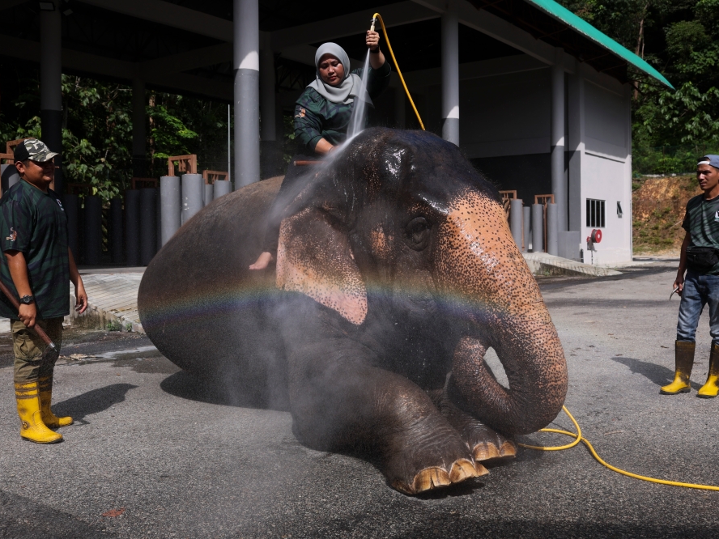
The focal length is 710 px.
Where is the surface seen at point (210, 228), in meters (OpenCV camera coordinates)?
(-1.03, -0.28, 4.92)

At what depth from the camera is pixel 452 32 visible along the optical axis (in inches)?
700

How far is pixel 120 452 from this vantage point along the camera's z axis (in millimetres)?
3875

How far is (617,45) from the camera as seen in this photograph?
23299mm

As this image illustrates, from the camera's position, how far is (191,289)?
4.89 m

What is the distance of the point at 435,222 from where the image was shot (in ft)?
10.8

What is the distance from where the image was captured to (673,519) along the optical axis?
9.43 feet

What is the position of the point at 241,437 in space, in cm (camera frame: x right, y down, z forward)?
(-68, 97, 413)

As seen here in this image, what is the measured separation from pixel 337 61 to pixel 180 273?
6.01 feet

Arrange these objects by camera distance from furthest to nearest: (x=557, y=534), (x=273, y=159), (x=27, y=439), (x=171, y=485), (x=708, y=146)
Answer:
(x=708, y=146), (x=273, y=159), (x=27, y=439), (x=171, y=485), (x=557, y=534)

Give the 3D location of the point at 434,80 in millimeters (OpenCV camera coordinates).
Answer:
(2868, -7241, 27345)

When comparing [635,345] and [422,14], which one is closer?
[635,345]

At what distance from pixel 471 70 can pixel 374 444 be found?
24507mm

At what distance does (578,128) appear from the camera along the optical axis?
25279mm

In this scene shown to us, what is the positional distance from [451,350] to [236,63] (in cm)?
1004

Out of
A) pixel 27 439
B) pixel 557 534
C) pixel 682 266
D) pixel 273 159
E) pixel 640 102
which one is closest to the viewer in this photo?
pixel 557 534

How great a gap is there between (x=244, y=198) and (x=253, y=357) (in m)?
1.09

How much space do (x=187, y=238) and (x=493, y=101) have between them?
23.2 meters

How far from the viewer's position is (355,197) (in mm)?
3709

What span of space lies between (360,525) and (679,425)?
2.48 m

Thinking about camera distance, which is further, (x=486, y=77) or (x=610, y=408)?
(x=486, y=77)

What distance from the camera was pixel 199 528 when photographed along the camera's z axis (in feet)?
9.31

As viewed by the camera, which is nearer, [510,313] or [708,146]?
[510,313]
